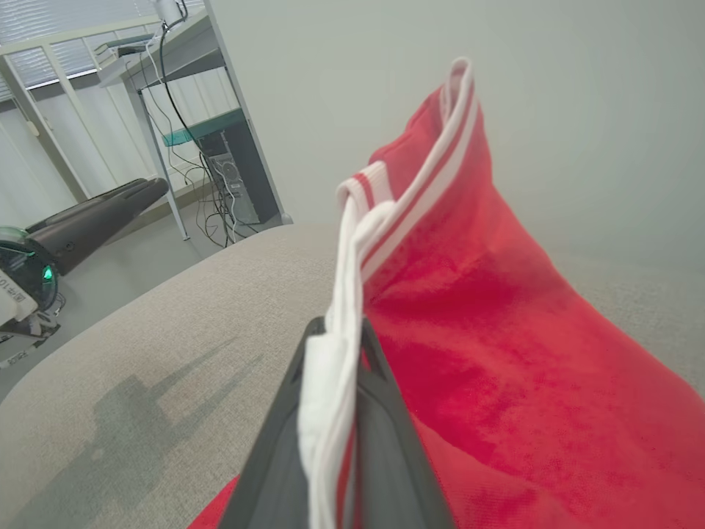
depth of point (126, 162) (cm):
253
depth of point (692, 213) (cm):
49
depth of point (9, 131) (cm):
213
